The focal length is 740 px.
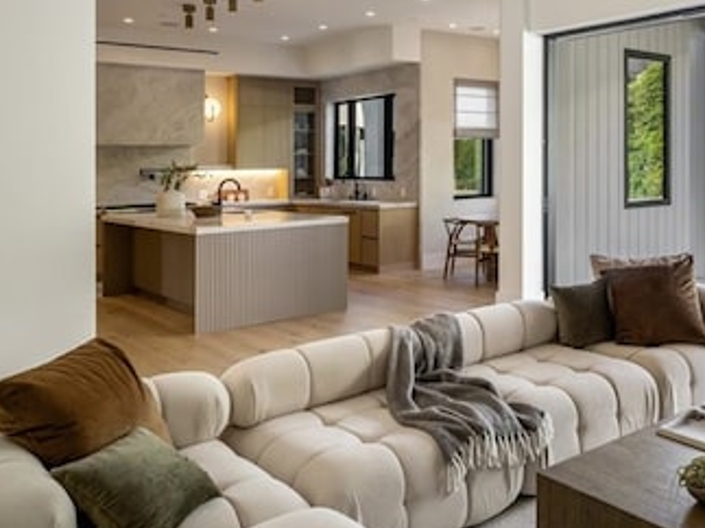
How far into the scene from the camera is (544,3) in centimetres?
595

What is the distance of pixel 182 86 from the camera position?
9.82 metres

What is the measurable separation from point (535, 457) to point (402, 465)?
0.62m

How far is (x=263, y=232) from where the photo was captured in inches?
254

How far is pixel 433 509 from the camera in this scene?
8.61 ft

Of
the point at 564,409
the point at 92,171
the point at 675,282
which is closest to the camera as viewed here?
the point at 564,409

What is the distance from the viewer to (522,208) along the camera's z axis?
20.6ft

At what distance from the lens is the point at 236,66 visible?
404 inches

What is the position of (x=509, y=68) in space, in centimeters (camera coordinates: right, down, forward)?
(139, -173, 629)

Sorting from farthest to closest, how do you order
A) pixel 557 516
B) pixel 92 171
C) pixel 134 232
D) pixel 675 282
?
1. pixel 134 232
2. pixel 92 171
3. pixel 675 282
4. pixel 557 516

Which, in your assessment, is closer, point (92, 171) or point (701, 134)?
point (92, 171)

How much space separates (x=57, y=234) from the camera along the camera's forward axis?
434 centimetres

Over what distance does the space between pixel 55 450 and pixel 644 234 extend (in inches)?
235

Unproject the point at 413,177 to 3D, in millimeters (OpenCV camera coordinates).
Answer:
(797, -1111, 9378)

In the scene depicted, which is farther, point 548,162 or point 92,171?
point 548,162

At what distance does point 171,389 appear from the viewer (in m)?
2.61

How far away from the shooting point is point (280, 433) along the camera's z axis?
2720 millimetres

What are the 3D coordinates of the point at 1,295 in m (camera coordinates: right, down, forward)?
(-1.83, 0.15, 4.22)

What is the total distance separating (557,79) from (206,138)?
6.05 meters

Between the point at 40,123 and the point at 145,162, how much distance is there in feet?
19.9

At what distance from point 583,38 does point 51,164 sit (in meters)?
4.36

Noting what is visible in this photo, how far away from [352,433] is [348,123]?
28.1 ft

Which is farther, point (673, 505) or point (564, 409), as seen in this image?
point (564, 409)
